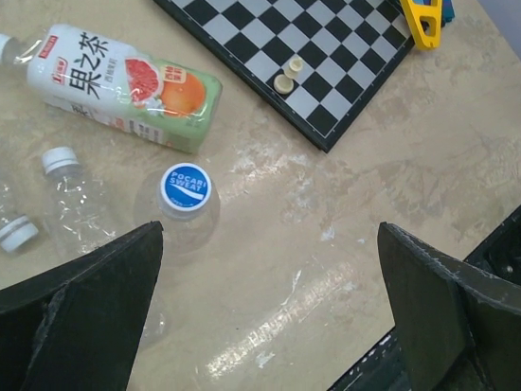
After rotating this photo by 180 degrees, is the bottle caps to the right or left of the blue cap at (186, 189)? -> right
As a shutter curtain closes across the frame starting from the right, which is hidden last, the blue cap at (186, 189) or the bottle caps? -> the bottle caps
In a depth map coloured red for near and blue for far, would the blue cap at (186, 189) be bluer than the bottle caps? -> no
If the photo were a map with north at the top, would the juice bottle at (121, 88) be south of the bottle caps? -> no
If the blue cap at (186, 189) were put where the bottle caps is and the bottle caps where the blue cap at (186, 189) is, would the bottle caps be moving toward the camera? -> yes
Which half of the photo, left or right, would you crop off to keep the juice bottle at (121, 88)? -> right
